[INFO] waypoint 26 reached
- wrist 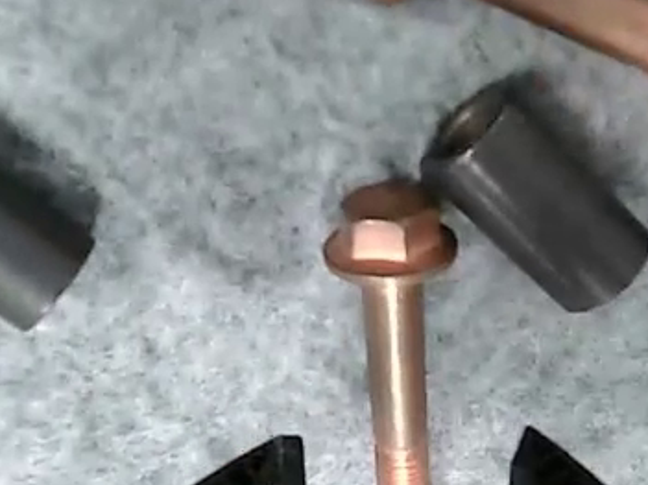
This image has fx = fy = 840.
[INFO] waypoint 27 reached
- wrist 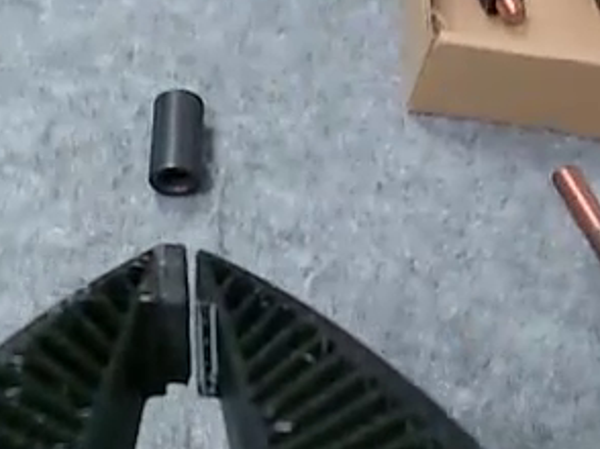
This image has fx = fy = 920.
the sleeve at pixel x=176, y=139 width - 2 cm
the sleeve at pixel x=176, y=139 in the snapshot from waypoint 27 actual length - 4 cm
